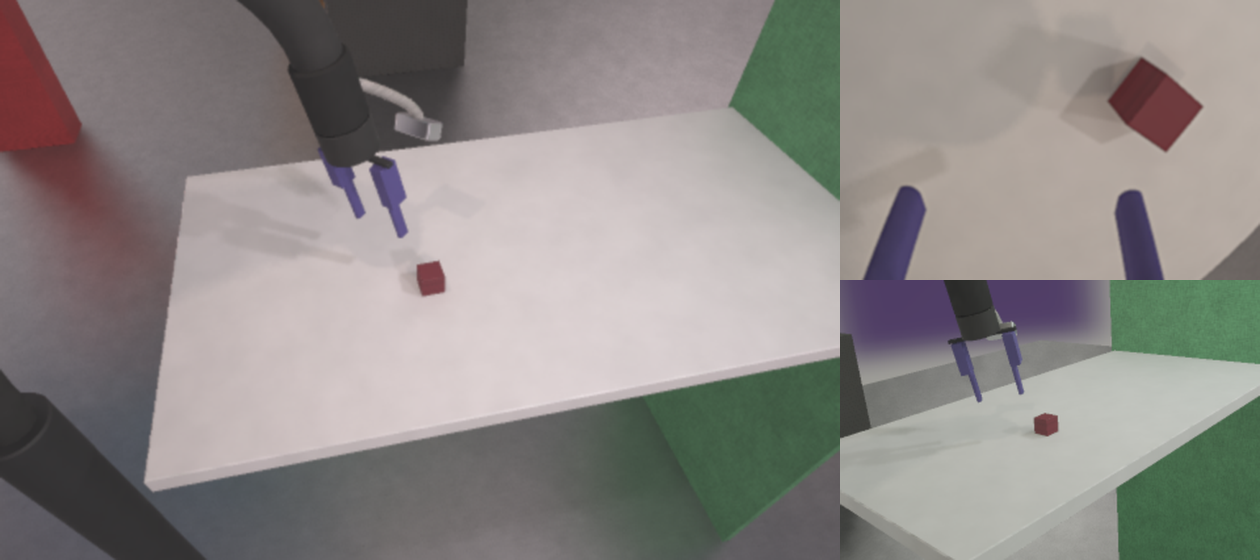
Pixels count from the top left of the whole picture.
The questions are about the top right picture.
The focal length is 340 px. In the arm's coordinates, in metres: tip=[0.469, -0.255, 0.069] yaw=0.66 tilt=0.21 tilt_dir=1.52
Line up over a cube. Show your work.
Cube: pixel (1154, 105)
Going straight down, the gripper lands at: (1008, 115)
Offset right in the picture ≈ 0.074 m
Offset up in the picture ≈ 0.017 m
Picture right, in the arm's axes = (cos(yaw), sin(yaw)) = (cos(0.66), sin(0.66)) = (0.790, 0.613)
Picture up, in the arm's axes = (-sin(yaw), cos(yaw)) = (-0.613, 0.790)
Move = offset right × picture right + offset up × picture up = 0.074 × (0.790, 0.613) + 0.017 × (-0.613, 0.790) = (0.048, 0.059) m
Target = tip + move = (0.469, -0.255) + (0.048, 0.059) = (0.517, -0.196) m
Distance to move = √(0.048² + 0.059²) = 0.076 m
Lined up to begin with (within 0.02 m)? 0.076 ≥ 0.02, so no
